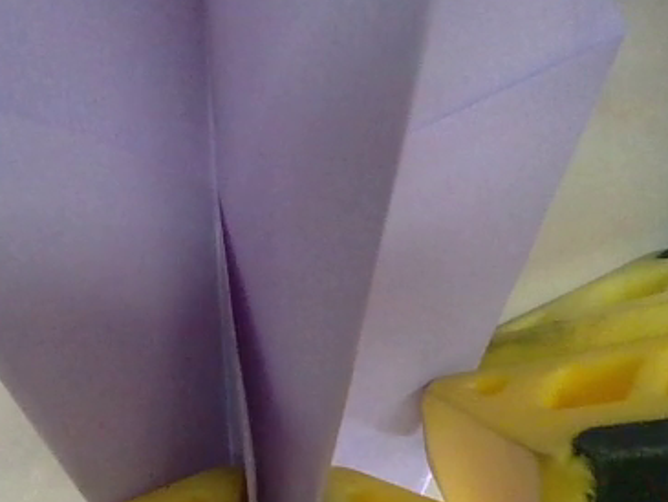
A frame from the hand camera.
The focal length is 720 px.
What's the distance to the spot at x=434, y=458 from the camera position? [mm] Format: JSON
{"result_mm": 101}
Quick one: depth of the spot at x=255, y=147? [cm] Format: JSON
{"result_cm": 8.9}
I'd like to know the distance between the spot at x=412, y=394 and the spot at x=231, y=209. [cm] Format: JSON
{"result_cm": 4.1}
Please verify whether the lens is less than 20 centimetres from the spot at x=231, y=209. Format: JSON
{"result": true}
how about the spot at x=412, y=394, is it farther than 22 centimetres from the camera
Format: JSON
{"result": false}
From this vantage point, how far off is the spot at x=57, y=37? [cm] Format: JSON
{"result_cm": 8.2}
